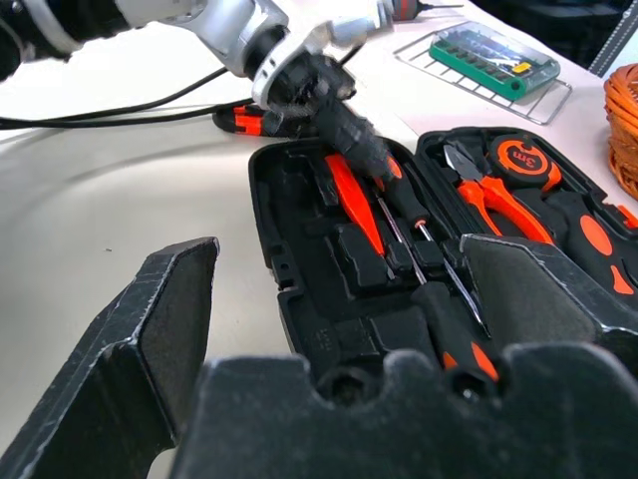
Where in the image do you see a round orange-faced tape, and how far from the camera (in cm)?
(520, 158), 33.4 centimeters
Is the point at (334, 24) further back in the scene than the point at (129, 175)? Answer yes or no.
No
checking depth order, the point at (56, 190) or the point at (278, 416) nearer the camera?
The point at (278, 416), it seems.
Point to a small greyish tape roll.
I'd need a view that shows the small greyish tape roll, and this one doesn't.
